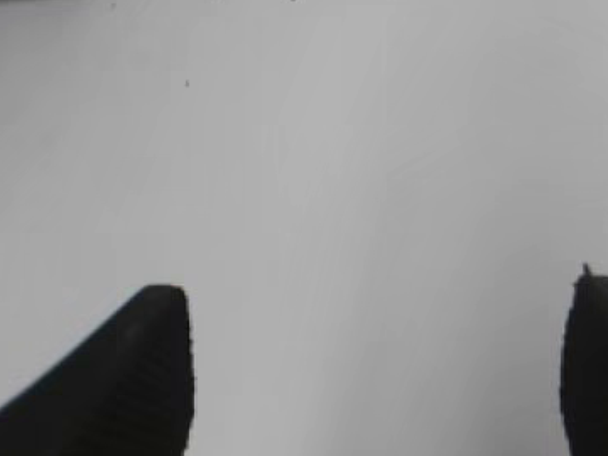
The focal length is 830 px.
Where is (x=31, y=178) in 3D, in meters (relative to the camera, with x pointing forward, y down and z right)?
(0.401, -0.024, -0.125)

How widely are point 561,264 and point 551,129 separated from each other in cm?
6.7

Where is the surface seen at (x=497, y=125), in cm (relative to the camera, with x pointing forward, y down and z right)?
(38.7, -4.9, 9.2)

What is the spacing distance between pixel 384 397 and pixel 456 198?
0.314ft

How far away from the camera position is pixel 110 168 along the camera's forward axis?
1.307 feet

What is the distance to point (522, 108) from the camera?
38.8 centimetres

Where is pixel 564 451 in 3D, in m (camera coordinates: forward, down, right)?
(0.342, 0.093, 0.108)

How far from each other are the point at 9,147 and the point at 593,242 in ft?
0.903

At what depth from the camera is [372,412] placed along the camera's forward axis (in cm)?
35.4

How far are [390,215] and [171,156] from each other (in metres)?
0.107

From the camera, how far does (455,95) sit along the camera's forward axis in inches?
15.50

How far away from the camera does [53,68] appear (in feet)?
1.369

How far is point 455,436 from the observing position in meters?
0.348

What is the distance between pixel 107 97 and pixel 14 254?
8.4cm

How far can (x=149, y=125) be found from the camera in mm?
403

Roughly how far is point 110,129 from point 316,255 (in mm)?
118

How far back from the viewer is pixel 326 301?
37.0cm

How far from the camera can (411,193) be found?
38.1 centimetres
